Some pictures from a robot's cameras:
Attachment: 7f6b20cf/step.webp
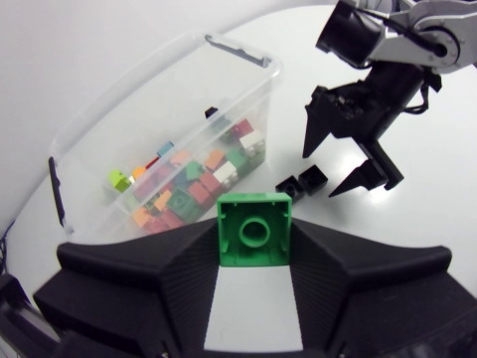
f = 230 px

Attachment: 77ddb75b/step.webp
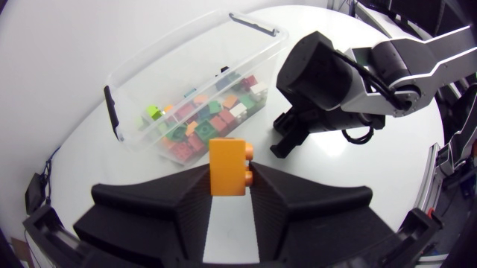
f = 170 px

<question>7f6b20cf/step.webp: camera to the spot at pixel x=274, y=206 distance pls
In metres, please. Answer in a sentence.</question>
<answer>It's roughly 0.101 metres from the lens.</answer>
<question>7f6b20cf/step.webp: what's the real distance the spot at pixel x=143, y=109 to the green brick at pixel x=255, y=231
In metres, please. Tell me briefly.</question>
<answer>roughly 0.288 metres</answer>
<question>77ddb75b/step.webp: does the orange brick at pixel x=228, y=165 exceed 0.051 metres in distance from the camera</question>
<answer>Yes</answer>
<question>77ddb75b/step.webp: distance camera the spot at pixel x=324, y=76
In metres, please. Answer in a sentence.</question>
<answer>I'd say 0.140 metres.</answer>
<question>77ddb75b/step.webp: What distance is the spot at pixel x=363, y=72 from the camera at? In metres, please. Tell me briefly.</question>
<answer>Estimated at 0.124 metres.</answer>
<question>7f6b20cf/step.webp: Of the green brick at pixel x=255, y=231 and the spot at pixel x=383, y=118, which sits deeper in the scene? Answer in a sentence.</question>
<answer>The spot at pixel x=383, y=118 is more distant.</answer>
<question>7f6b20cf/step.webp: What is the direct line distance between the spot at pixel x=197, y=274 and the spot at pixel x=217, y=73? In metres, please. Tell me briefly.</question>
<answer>0.320 metres or so.</answer>
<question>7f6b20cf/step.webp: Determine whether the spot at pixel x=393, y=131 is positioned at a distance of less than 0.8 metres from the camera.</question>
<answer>Yes</answer>
